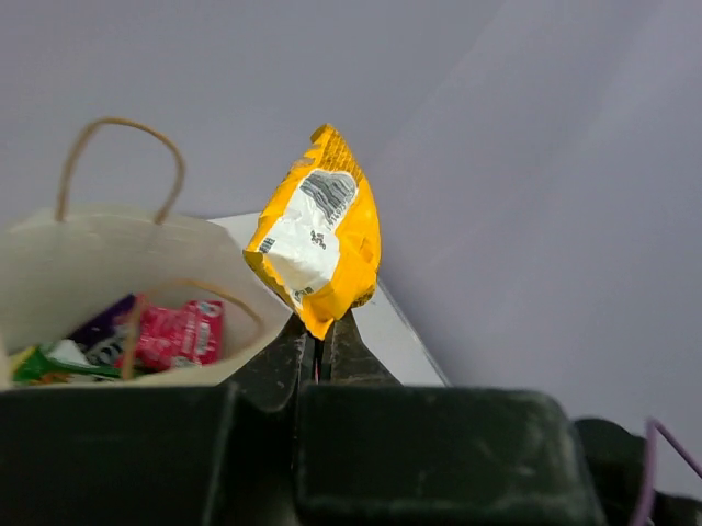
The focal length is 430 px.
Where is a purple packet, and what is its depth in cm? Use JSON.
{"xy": [99, 339], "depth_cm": 44.4}
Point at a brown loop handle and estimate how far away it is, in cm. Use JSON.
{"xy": [69, 167], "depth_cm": 48.2}
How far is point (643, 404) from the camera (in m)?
0.64
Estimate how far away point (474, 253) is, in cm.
76.9
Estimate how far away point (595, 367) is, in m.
0.68
